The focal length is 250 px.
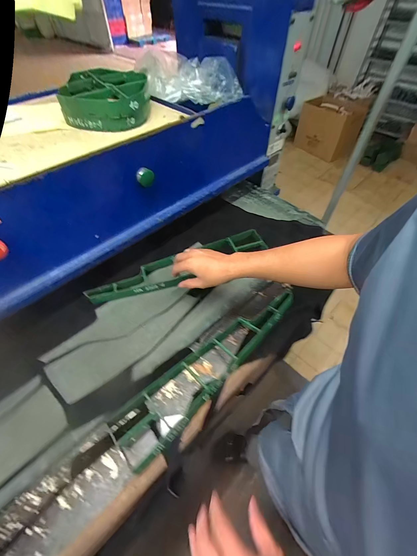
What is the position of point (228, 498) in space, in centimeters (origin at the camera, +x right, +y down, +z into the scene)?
(8.6, 93.7, 105.5)

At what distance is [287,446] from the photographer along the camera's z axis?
42.8 cm

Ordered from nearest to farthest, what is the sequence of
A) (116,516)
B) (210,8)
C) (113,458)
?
(116,516), (113,458), (210,8)

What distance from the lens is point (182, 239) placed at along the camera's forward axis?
2.611ft

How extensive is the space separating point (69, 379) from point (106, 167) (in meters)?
0.46

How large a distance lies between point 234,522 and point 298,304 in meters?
1.01

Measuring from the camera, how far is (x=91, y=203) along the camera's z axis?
0.55 meters

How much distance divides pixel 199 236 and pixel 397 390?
0.66 m

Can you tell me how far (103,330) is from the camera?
57.3 cm

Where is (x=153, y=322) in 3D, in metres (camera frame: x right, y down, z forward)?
(-0.135, 0.108, 0.604)

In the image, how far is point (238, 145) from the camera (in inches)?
32.88

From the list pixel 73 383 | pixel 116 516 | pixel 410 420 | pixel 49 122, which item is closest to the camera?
pixel 410 420

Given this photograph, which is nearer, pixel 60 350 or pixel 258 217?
pixel 60 350

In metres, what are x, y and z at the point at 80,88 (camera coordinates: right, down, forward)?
(-0.319, -0.473, 0.618)

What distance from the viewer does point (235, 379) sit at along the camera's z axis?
0.52 m

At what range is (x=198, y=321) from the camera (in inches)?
23.57

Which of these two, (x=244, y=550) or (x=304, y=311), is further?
(x=304, y=311)

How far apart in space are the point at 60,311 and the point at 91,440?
369 millimetres

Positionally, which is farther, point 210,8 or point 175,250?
point 210,8

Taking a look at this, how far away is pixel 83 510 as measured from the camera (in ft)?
1.35

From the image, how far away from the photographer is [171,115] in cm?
59.7

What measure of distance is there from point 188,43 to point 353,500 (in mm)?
1123

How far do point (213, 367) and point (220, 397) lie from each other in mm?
67
